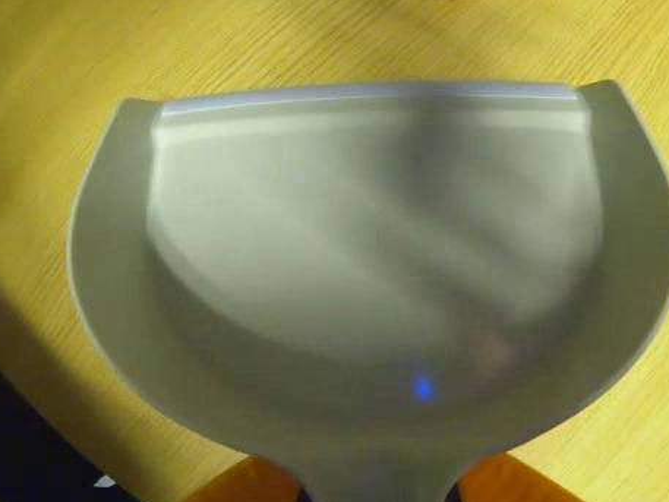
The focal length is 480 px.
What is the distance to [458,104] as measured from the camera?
0.579ft

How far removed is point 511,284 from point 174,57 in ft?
0.725

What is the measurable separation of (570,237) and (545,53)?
0.428 feet

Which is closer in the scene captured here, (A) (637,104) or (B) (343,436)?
(B) (343,436)

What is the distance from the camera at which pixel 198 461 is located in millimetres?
211

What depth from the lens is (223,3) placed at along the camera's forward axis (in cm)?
23.6

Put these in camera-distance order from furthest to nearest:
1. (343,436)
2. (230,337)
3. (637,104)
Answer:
1. (637,104)
2. (230,337)
3. (343,436)

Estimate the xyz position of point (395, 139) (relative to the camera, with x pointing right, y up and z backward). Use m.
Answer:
(0.024, 0.050, -0.181)

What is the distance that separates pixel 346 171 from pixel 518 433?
4.90 inches

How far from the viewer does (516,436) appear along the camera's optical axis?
0.114 meters

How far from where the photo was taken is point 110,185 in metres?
0.168

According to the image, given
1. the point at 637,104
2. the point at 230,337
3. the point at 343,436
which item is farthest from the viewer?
the point at 637,104

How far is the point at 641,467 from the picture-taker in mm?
185

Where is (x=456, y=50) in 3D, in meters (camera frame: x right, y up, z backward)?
(0.063, 0.120, -0.221)

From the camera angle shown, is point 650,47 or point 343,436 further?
point 650,47

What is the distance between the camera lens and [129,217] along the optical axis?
175 millimetres

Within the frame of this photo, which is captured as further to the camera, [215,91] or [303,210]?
[215,91]

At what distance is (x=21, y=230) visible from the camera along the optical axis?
232mm

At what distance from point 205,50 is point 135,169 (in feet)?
0.337

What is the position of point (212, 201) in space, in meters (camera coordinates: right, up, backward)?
(-0.050, 0.023, -0.186)

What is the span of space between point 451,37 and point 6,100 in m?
0.286

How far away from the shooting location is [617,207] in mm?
153
